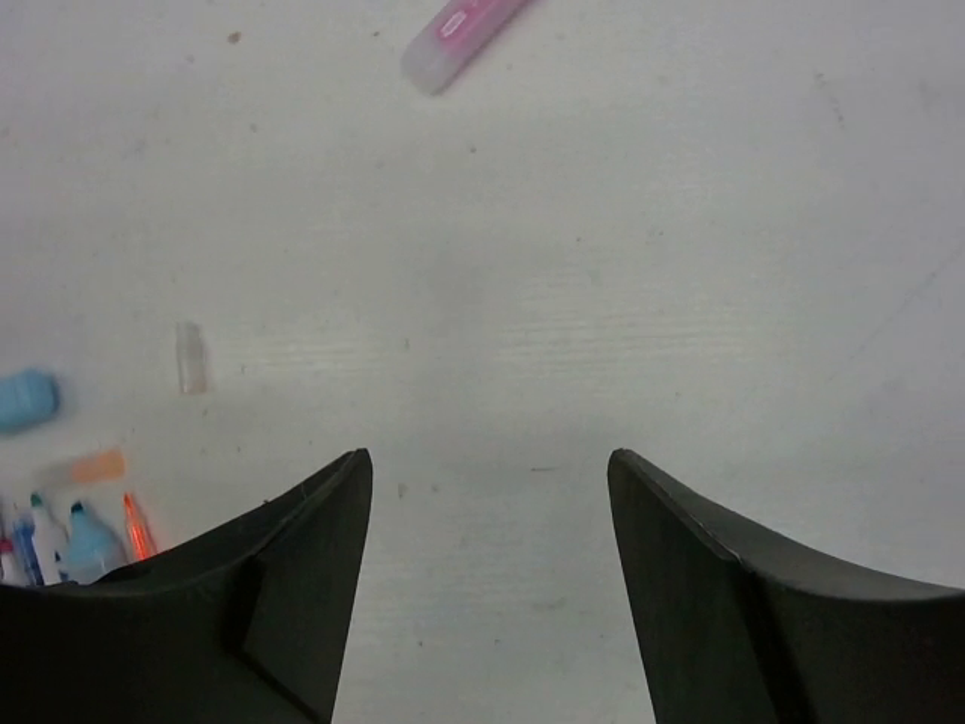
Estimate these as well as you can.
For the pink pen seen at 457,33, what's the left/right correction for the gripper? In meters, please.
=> left: 0.016
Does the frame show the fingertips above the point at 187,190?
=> no
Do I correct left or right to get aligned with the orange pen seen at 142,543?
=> left
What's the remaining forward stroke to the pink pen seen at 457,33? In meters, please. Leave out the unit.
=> 0.208
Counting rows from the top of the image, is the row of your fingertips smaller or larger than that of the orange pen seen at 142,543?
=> smaller
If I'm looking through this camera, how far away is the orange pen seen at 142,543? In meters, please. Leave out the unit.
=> 0.272
